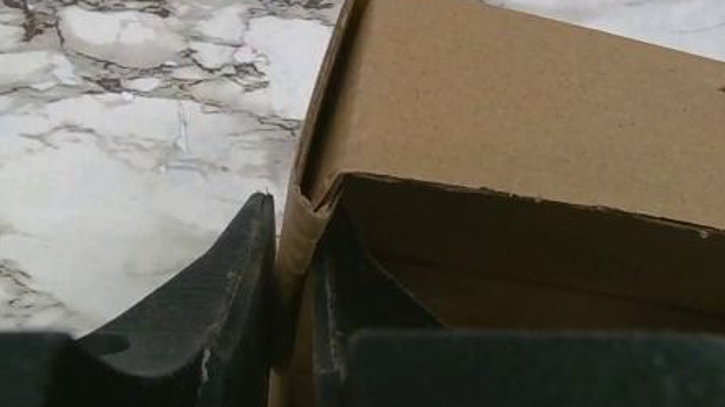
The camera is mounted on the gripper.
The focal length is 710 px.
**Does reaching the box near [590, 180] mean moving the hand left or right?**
right

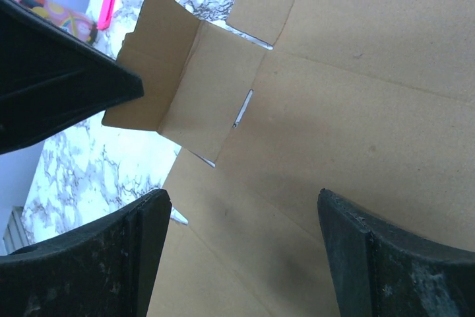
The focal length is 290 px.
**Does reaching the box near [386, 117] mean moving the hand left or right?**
right

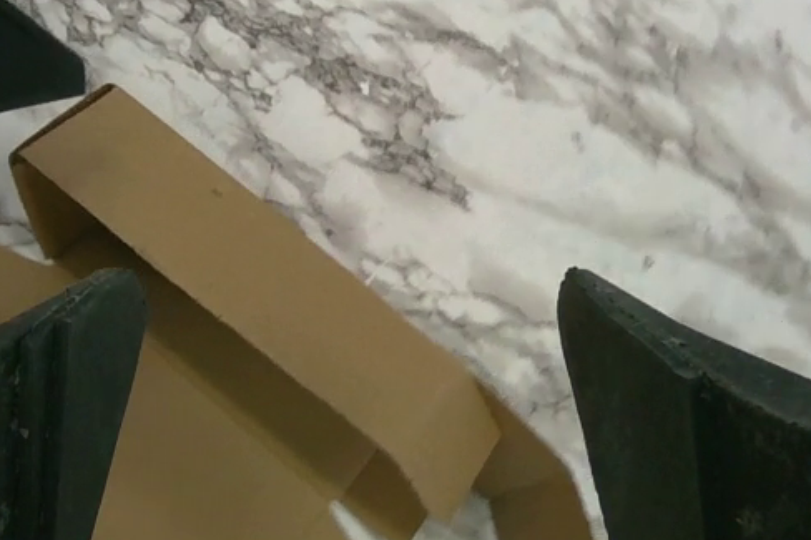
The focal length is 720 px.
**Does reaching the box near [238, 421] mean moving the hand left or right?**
left

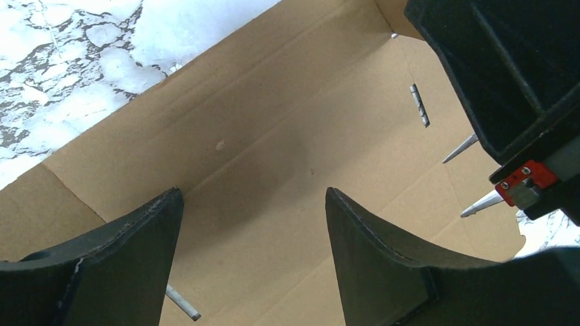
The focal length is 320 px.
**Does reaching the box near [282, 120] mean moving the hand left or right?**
right

